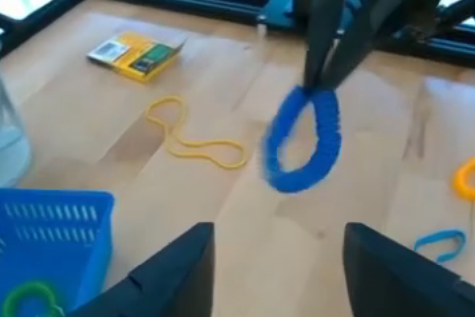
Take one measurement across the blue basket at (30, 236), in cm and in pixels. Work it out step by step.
Physical size ≈ 8.7 cm
Edges: (4, 189), (4, 300)
Size in pixels = 300 - 189 = 111 px
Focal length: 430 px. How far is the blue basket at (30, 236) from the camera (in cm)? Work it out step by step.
Depth = focal length · physical size / size in pixels = 430 · 8.7 / 111 = 33.7 cm
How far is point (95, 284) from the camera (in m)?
0.314
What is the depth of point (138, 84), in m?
0.532
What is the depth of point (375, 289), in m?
0.086
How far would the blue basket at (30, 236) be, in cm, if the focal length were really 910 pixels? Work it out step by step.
Depth = focal length · physical size / size in pixels = 910 · 8.7 / 111 = 71.3 cm
